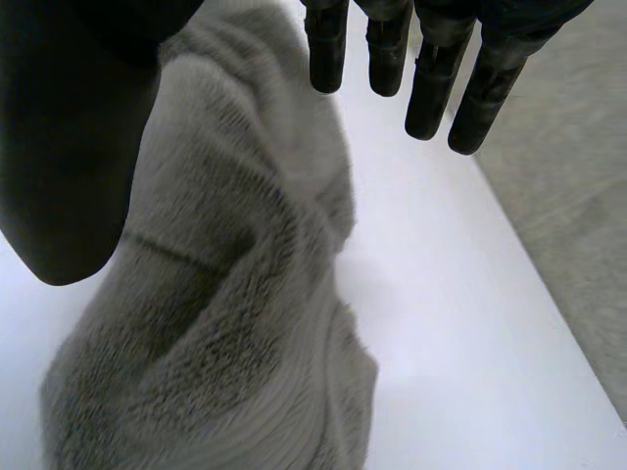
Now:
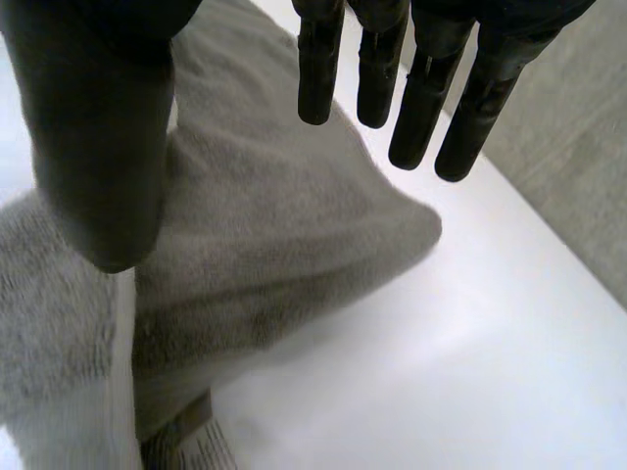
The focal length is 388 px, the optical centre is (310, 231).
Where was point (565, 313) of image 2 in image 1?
[541, 365]
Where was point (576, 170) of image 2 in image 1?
[580, 230]
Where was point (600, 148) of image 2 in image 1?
[608, 214]
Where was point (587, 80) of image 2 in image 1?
[611, 146]
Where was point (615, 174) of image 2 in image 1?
[617, 243]
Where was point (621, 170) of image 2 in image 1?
[623, 240]
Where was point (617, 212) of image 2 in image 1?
[610, 280]
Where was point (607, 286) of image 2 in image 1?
[584, 349]
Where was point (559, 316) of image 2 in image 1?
[535, 367]
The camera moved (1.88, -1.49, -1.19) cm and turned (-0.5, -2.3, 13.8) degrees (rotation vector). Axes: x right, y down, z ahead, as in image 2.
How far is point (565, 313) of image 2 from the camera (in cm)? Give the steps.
In image 1: (541, 365)
Lens distortion: small
Without the rotation = (541, 365) rotated by (0.5, 2.3, -13.8) degrees = (588, 303)
Disparity in x = 588 - 565 = 23 px
Pixels from centre = 588 - 310 = 278 px
Depth = (focal length * move right - pixels from centre * move ahead) / disparity = (388 * 1.88 - 278 * (-1.19)) / 23 = (729.44 - (-330.82)) / 23 = 1060.26 / 23 = 46.1 cm
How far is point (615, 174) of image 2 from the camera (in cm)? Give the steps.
In image 1: (617, 243)
Lens distortion: small
Without the rotation = (617, 243) rotated by (0.5, 2.3, -13.8) degrees = (637, 162)
Disparity in x = 637 - 615 = 22 px
Pixels from centre = 637 - 310 = 327 px
Depth = (focal length * move right - pixels from centre * move ahead) / disparity = (388 * 1.88 - 327 * (-1.19)) / 22 = (729.44 - (-389.13)) / 22 = 1118.57 / 22 = 50.8 cm
